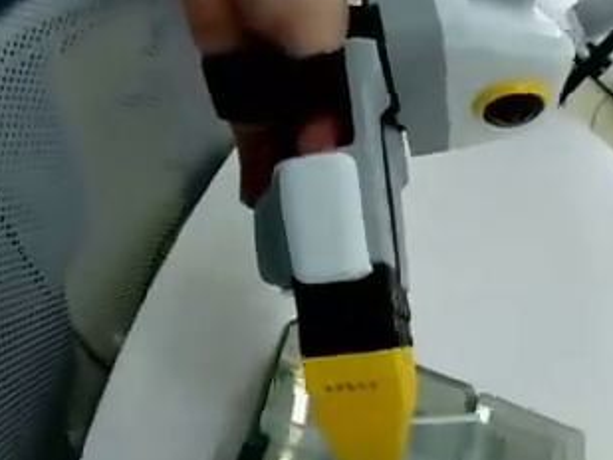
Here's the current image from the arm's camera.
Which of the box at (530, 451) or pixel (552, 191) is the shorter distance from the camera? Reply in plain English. That would be the box at (530, 451).
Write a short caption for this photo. A device with a yellow tip reaches down over a clear plastic container on a white table.
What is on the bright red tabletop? The tabletop is white, not red, and there is a clear plastic container on it.
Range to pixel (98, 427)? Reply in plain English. It's 18.5 centimetres away.
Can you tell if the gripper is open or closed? No, the photo doesn't show clearly whether it is open or closed.
